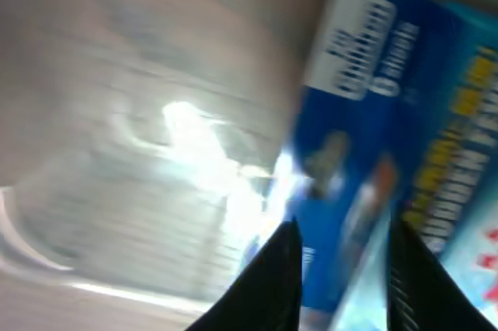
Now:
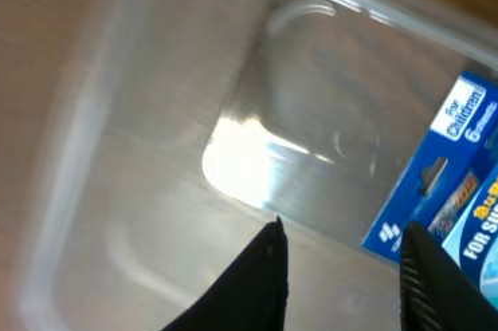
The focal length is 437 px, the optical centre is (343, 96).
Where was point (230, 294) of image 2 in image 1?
on the gripper
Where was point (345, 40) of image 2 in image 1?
out of view
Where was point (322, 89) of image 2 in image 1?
[139, 70]
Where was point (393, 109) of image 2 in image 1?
[270, 82]
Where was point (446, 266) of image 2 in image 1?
on the gripper
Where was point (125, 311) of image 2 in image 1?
out of view
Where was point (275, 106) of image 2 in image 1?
[67, 115]
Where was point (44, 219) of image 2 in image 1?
out of view
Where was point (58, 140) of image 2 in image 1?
out of view
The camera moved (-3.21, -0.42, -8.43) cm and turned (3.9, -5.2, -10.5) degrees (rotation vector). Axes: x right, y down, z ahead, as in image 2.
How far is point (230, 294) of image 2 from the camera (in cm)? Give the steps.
Match in image 1: it moves with the camera, so can't triangulate
Depth by eye ≈ 6.3 cm
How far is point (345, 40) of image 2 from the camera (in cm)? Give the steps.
Match in image 1: out of view, so can't triangulate
Depth by eye ≈ 19.8 cm
